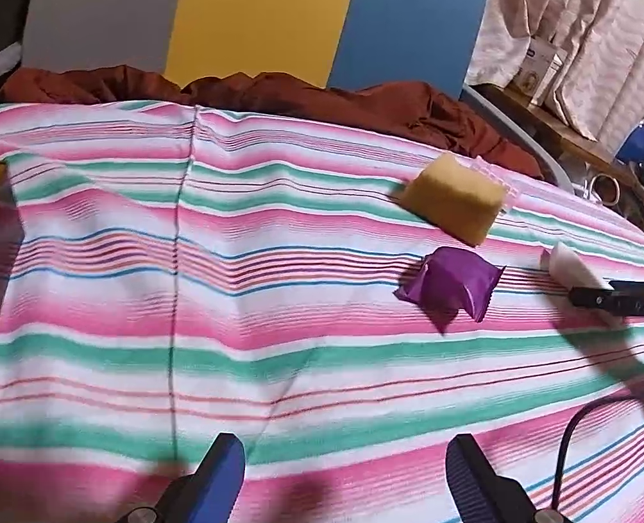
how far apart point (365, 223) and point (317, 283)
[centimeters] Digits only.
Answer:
8.1
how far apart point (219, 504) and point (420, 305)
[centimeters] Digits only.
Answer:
18.1
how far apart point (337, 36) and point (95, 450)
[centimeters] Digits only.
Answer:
90.0
